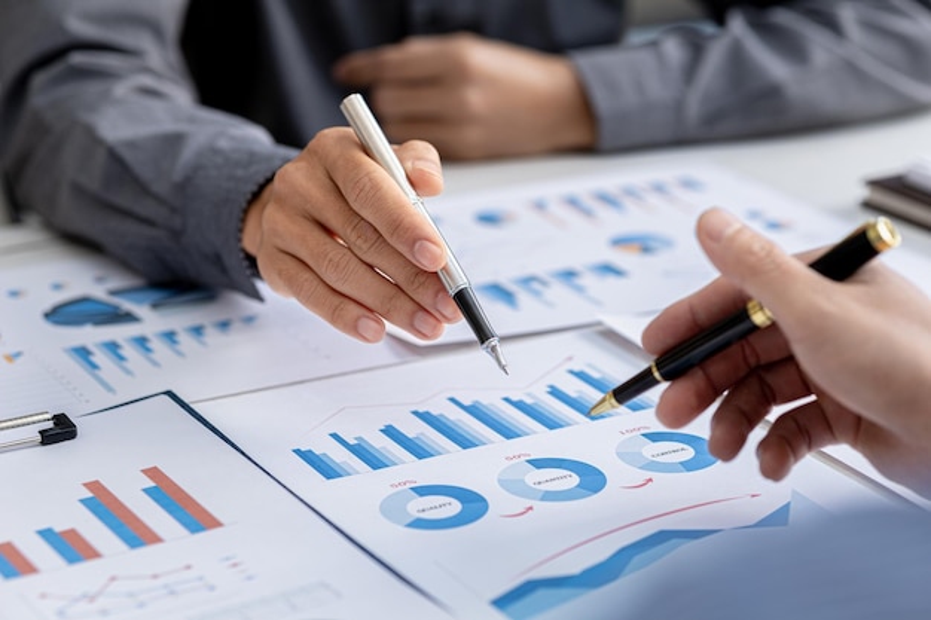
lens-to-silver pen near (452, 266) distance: 79 cm.
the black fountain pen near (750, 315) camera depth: 71 cm.
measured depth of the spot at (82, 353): 86 cm.
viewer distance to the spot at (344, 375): 84 cm.
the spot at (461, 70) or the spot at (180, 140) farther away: The spot at (461, 70).
